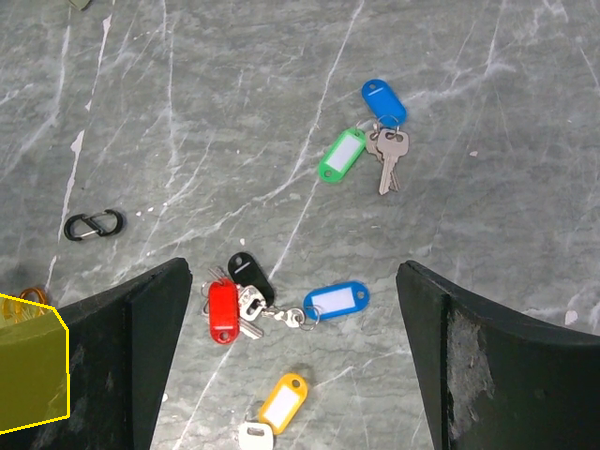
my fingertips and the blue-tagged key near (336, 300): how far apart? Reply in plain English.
Around 0.130 m, I'd say.
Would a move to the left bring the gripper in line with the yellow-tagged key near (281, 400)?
Yep
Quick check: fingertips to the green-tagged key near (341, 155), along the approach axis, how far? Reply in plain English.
Roughly 0.144 m ahead of the tips.
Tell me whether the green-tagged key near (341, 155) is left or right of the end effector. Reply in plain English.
Right for the green-tagged key near (341, 155).
